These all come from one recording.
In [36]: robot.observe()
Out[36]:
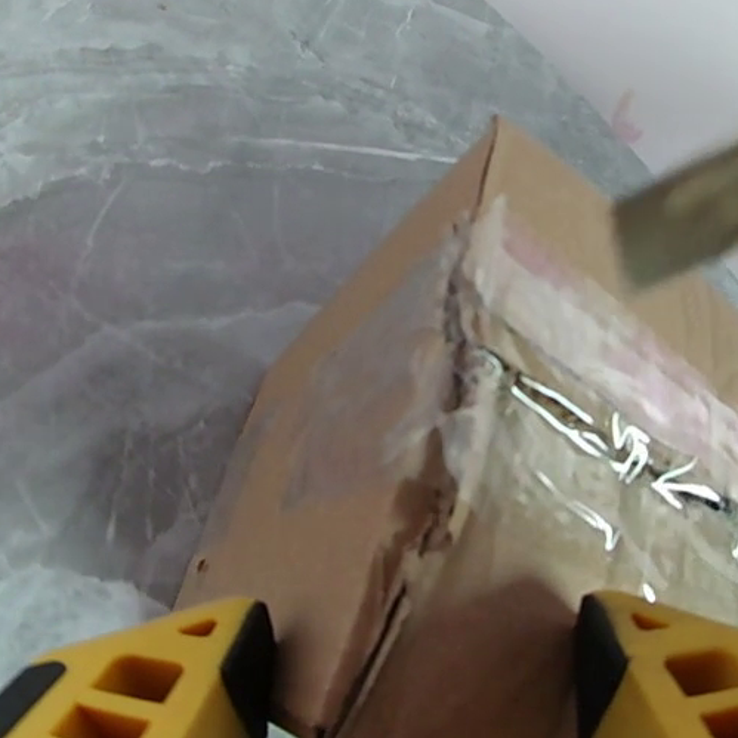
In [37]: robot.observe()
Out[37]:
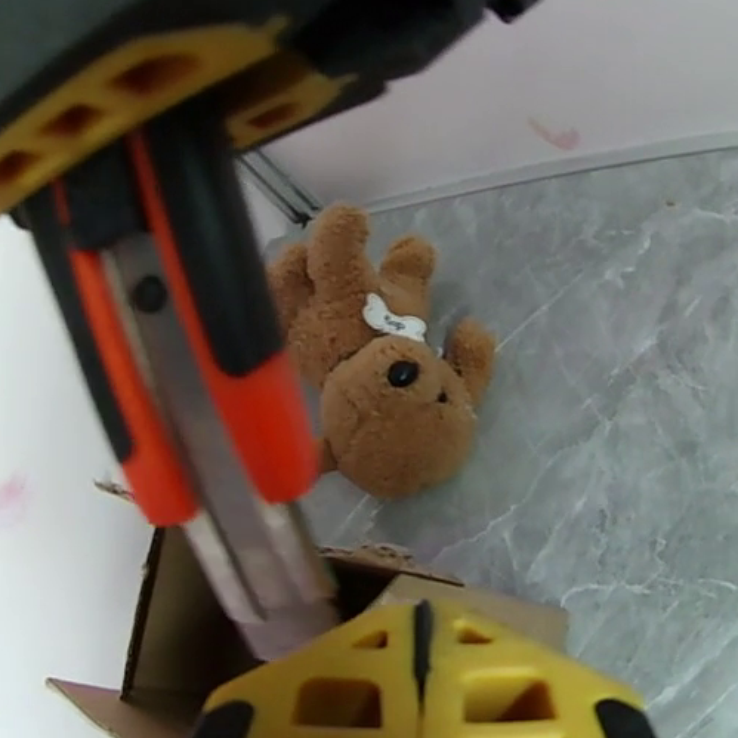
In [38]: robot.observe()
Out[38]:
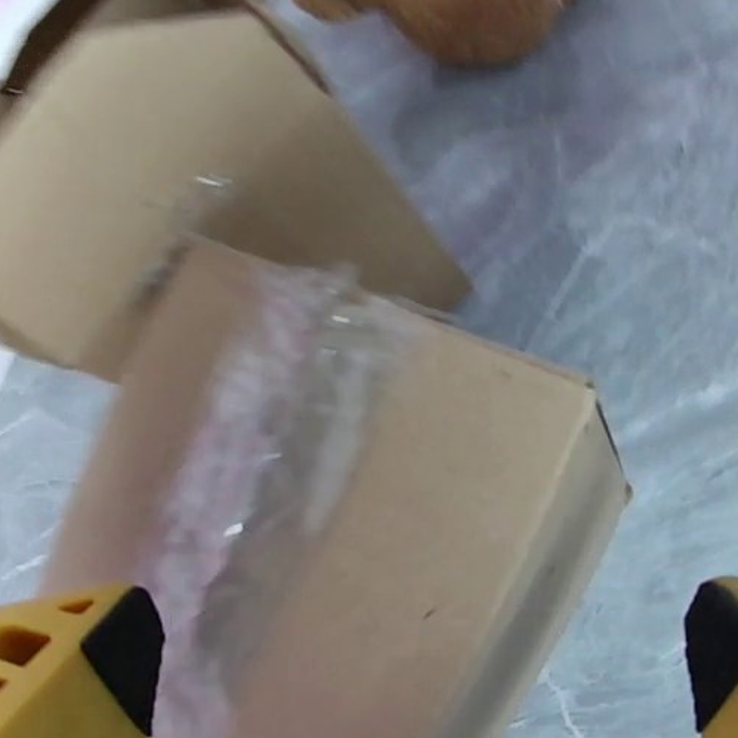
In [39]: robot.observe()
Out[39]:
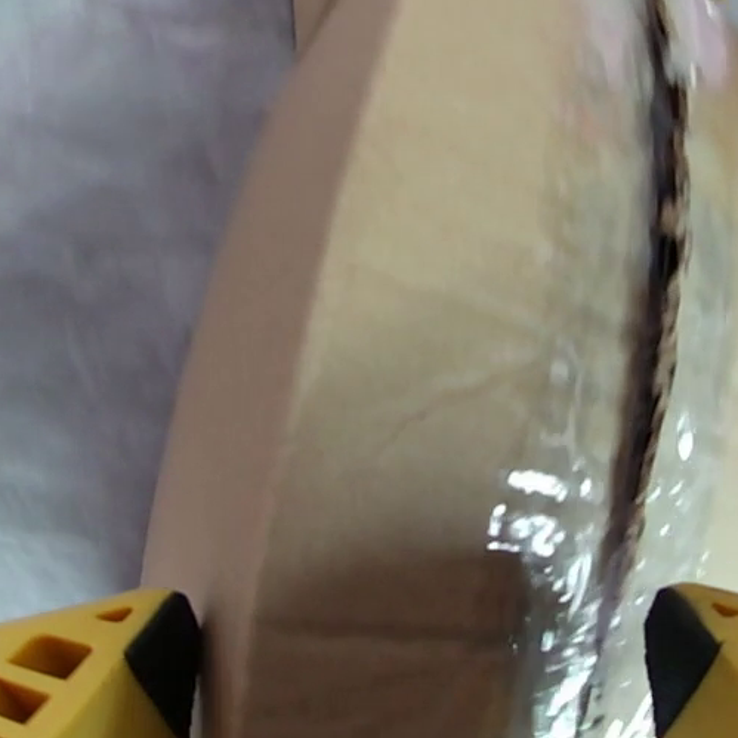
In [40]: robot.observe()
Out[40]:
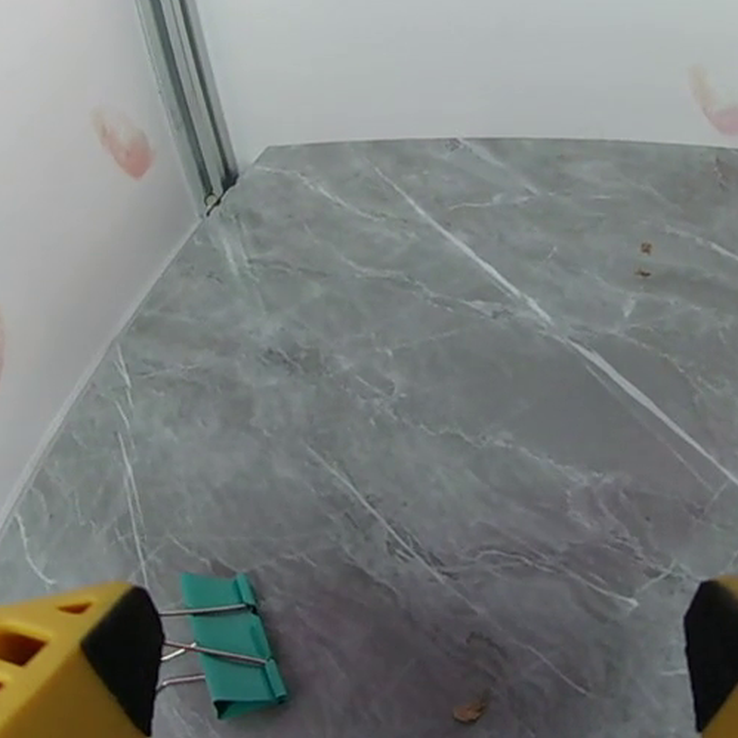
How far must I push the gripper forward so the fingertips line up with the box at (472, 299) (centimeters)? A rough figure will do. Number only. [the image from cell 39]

3

